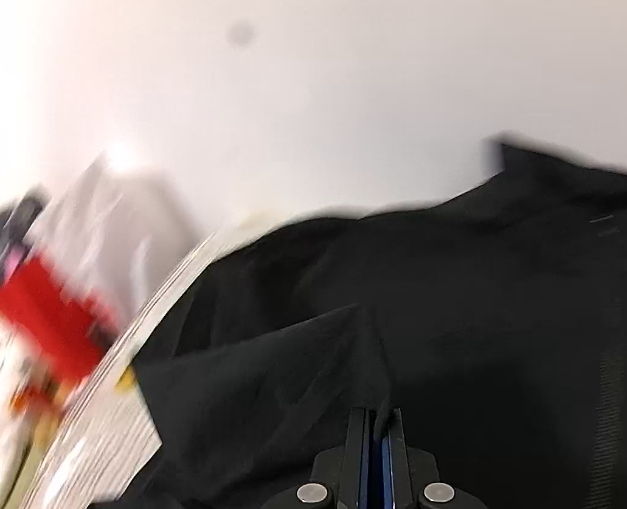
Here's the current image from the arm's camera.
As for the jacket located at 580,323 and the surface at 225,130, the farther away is the surface at 225,130.
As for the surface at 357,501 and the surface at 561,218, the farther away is the surface at 561,218.
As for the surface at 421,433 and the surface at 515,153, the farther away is the surface at 515,153.
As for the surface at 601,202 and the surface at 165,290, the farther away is the surface at 165,290.
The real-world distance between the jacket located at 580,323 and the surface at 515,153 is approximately 6in.
